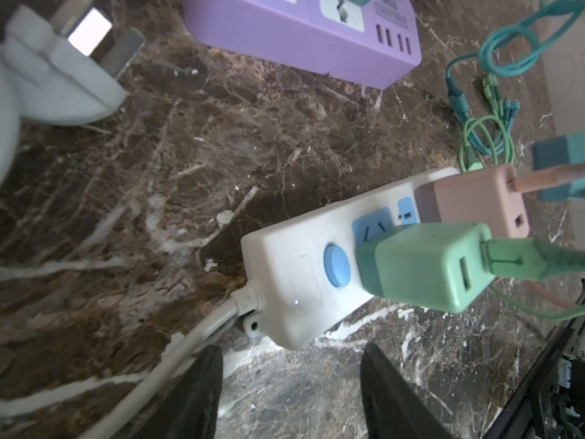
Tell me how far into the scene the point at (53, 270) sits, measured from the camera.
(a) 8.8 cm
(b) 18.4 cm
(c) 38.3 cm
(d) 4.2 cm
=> a
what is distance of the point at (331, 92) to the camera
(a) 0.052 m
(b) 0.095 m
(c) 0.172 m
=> c
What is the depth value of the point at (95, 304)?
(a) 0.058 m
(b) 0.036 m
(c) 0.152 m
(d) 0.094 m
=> d
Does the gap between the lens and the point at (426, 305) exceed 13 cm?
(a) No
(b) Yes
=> a
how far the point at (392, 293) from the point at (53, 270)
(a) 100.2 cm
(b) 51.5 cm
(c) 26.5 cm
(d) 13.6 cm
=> d
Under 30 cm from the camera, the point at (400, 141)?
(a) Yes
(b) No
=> a
